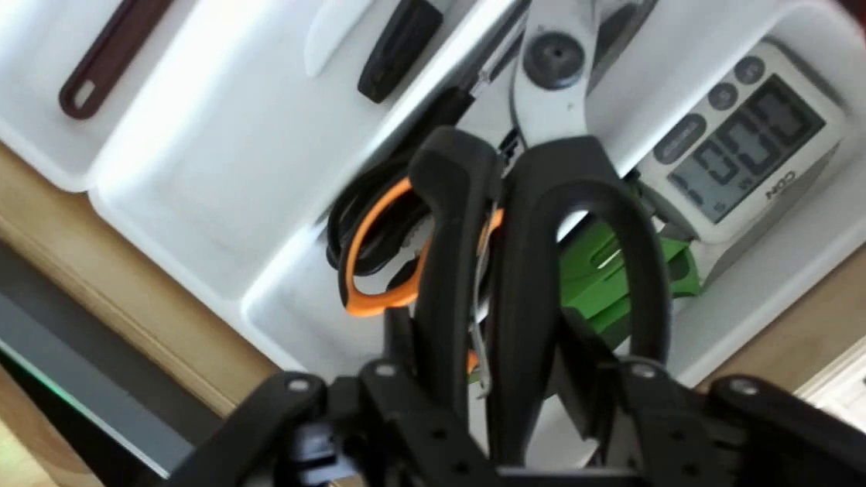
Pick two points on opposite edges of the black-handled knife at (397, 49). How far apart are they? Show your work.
True size ≈ 2.0 cm
Opposite edges: (379, 37), (415, 61)
Size in pixels = √((415 - 379)² + (61 - 37)²) = 43 px
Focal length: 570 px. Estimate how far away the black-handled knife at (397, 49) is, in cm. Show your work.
Depth = focal length × true size / size in pixels = 570 × 2.0 / 43 = 26.5 cm
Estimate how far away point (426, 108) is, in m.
0.271
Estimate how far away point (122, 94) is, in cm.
30.3
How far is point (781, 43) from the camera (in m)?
0.249
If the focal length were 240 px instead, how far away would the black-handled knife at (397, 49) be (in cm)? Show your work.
Depth = focal length × true size / size in pixels = 240 × 2.0 / 43 = 11.2 cm
